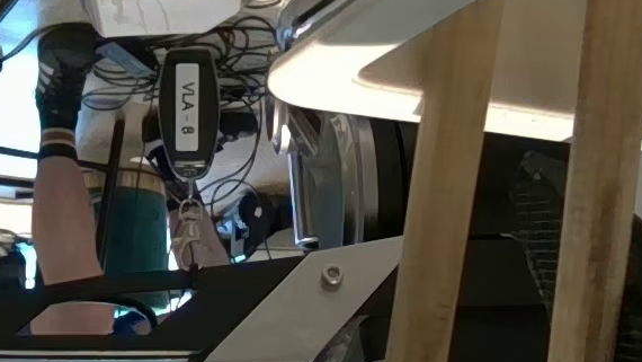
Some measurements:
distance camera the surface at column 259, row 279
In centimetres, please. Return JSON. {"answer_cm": 33.0}
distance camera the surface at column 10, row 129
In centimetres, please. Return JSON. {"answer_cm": 155.2}
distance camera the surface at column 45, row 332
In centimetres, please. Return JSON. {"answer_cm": 31.1}
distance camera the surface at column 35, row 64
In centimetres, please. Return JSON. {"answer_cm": 137.4}
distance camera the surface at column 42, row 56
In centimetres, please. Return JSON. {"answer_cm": 131.1}
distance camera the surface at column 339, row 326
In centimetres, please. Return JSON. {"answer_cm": 32.4}
